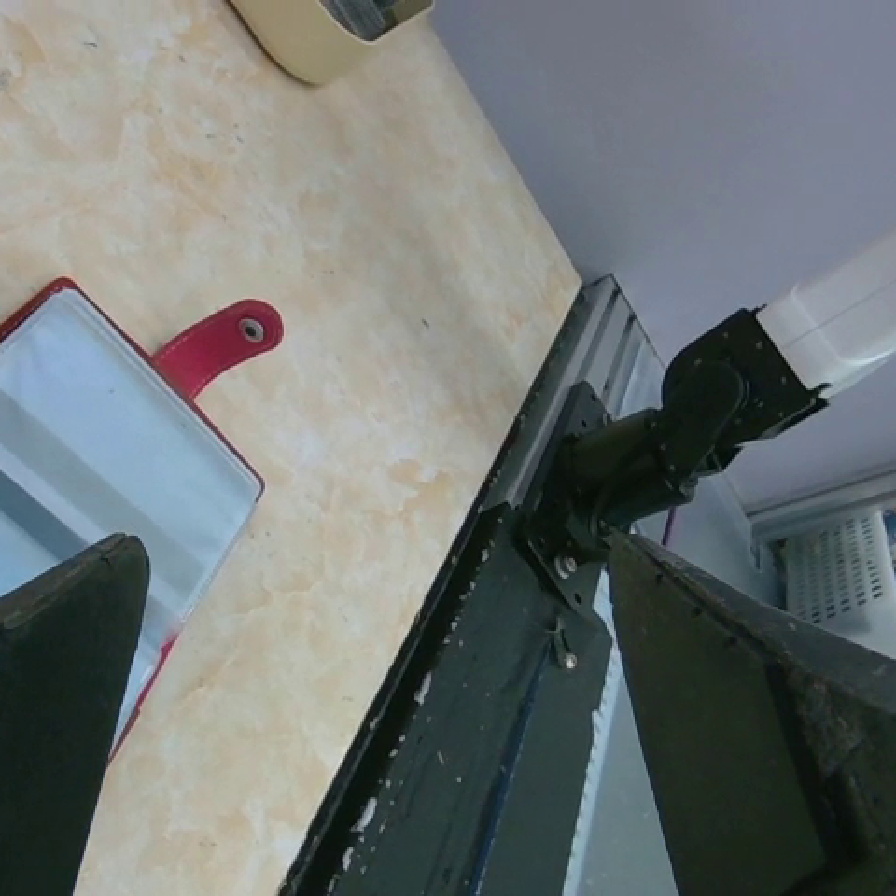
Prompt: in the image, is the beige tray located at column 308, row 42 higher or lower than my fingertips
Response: higher

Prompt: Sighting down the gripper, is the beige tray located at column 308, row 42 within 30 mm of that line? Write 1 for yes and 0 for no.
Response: 0

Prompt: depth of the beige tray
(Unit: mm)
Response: 417 mm

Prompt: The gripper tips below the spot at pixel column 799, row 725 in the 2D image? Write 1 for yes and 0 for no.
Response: 0

